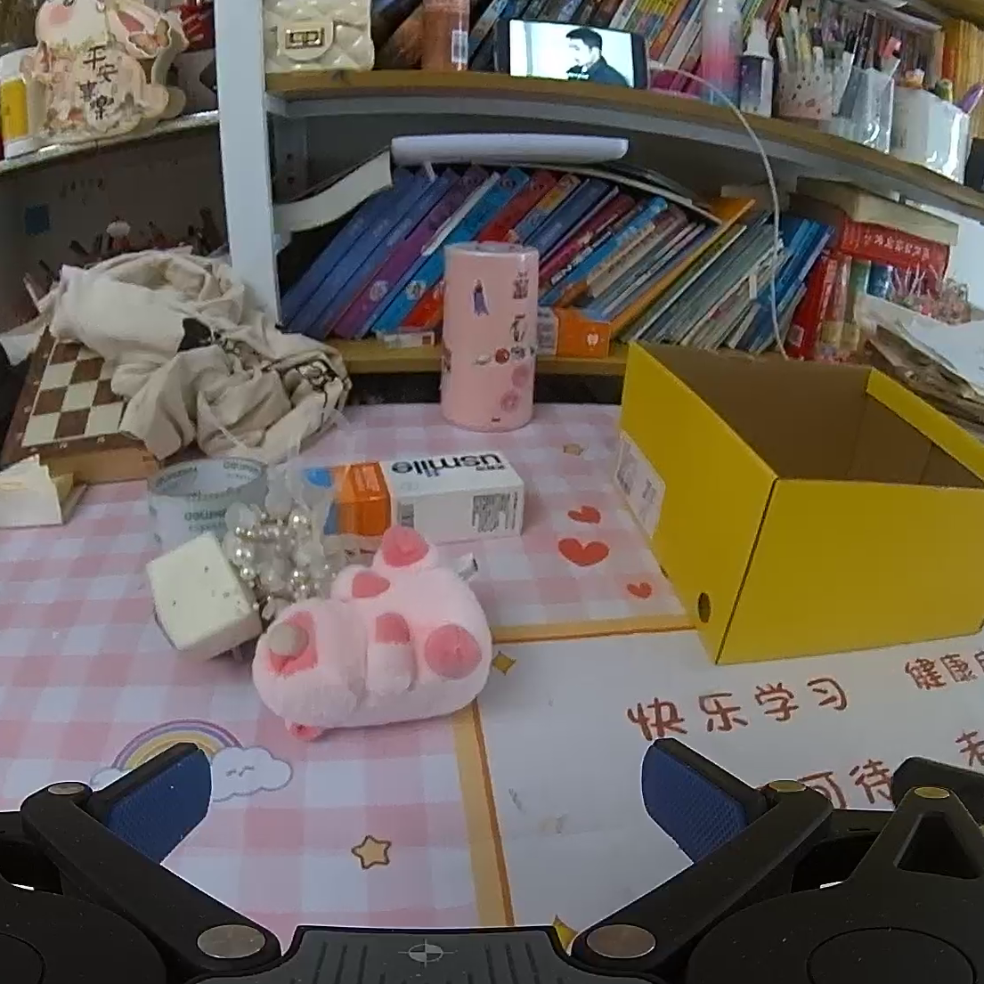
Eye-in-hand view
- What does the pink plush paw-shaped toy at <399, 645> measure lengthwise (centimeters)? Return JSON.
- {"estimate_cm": 10.2}
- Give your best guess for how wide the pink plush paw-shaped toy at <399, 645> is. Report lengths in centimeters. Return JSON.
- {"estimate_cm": 6.8}
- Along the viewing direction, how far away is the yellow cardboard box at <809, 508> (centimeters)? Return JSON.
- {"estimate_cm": 28.6}
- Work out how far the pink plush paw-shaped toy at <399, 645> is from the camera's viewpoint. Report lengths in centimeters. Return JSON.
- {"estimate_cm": 27.5}
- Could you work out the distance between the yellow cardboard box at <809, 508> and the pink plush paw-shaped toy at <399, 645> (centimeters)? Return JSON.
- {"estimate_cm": 20.8}
